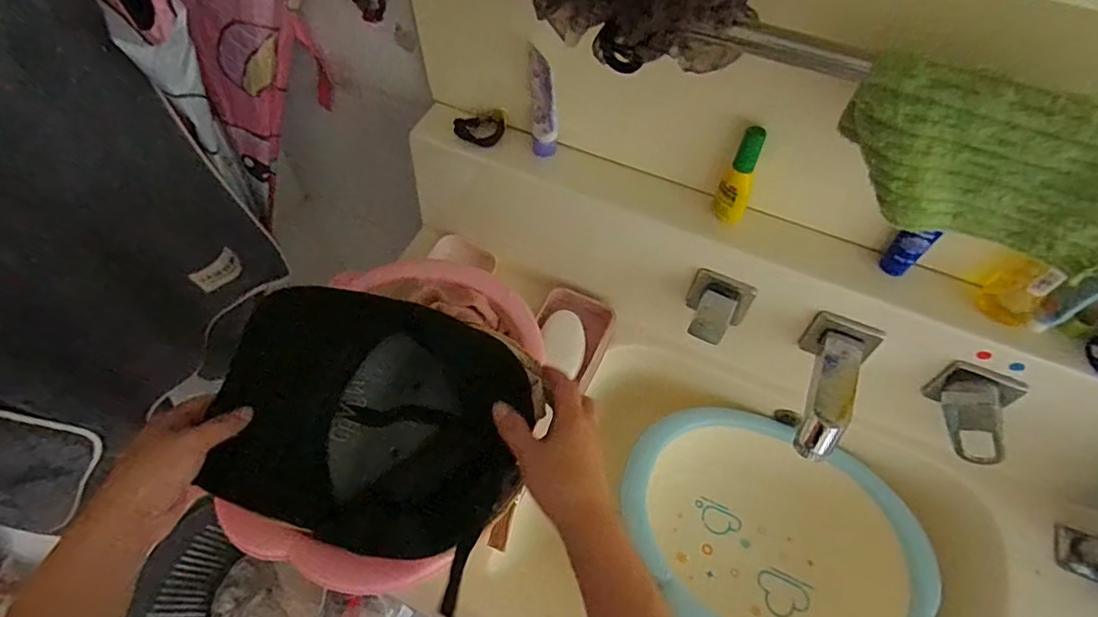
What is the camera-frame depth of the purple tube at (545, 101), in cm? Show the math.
Edges: (538, 49), (547, 158)
Actual size across the view: about 11.0 cm
Size in the image = sqrt((547 - 538)^2 + (158 - 49)^2) = 109 px
Focal length: about 560 px
Distance from the camera = focal length * actual size / size in the image = 560 * 11.0 / 109 = 56.5 cm
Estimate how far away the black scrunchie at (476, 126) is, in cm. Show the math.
Edges: (453, 131), (505, 128)
Actual size across the view: about 5.7 cm
Size in the image = sqrt((505 - 453)^2 + (131 - 128)^2) = 52 px
Distance from the camera = focal length * actual size / size in the image = 560 * 5.7 / 52 = 61.4 cm
